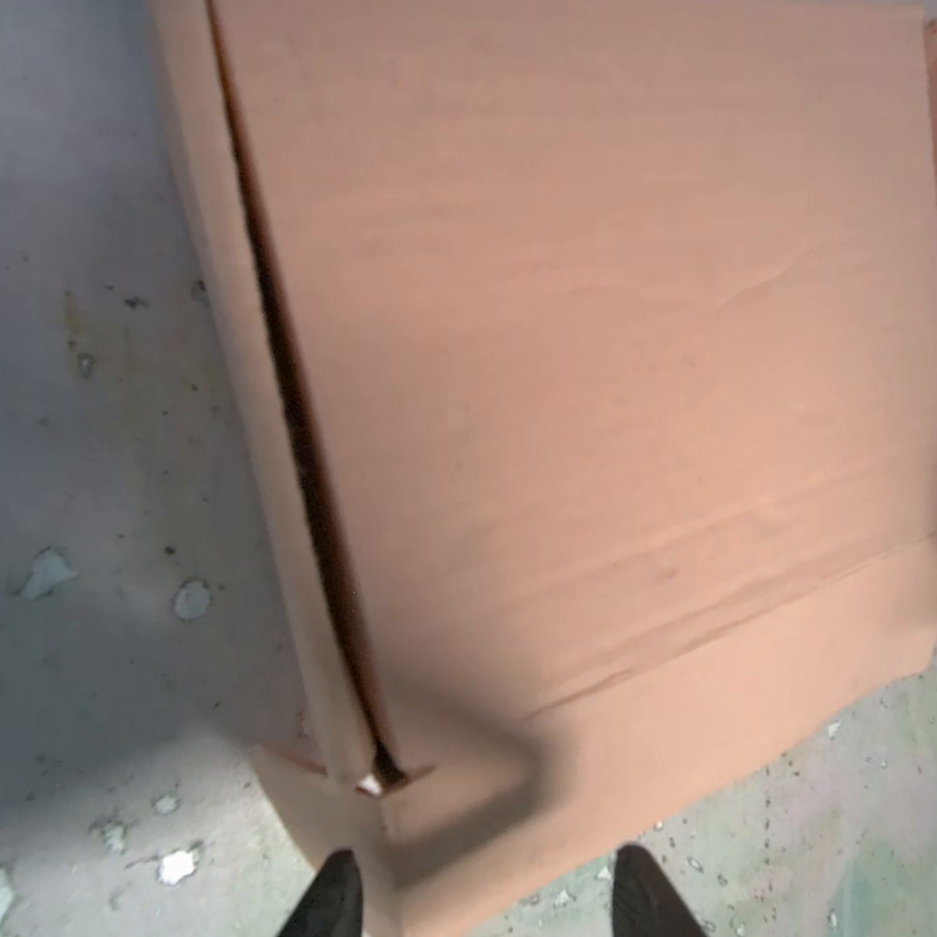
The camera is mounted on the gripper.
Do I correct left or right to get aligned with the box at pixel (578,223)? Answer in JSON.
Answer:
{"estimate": "right"}
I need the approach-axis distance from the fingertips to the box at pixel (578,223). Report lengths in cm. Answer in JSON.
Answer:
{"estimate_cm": 4.8}
